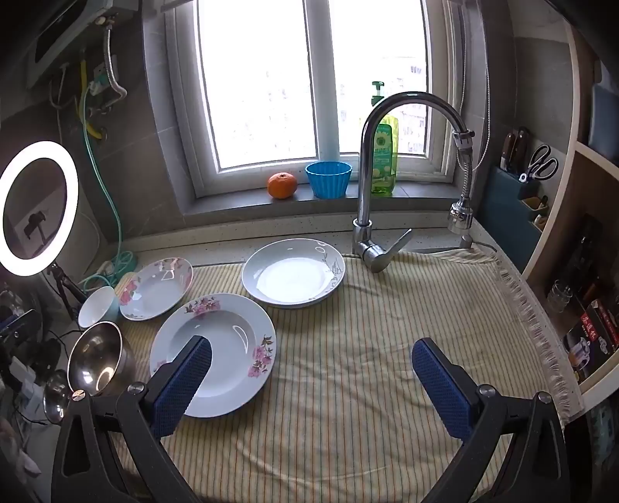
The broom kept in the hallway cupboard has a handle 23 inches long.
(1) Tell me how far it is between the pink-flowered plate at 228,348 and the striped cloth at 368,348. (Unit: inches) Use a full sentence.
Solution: distance from the pink-flowered plate at 228,348 to the striped cloth at 368,348 is roughly 8 in
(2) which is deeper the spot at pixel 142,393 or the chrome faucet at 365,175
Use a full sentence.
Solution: Of the spot at pixel 142,393 and the chrome faucet at 365,175, the more distant from the viewpoint is the chrome faucet at 365,175.
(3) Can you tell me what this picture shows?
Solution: Two gripper arms reach over a striped cloth with floral plates and bowls on it or beside it, in front of a bright window with a curved metal faucet.
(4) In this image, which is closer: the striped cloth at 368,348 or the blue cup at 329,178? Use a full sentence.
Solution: Between the striped cloth at 368,348 and the blue cup at 329,178, the one closer to the camera is the striped cloth.
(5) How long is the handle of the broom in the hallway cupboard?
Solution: 23 inches
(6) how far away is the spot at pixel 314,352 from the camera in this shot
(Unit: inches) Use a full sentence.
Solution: Relative to the camera, the spot at pixel 314,352 sits at a depth of 13 in.
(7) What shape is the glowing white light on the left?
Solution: A ring
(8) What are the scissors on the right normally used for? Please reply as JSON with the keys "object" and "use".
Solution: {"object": "scissors", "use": "cutting things"}
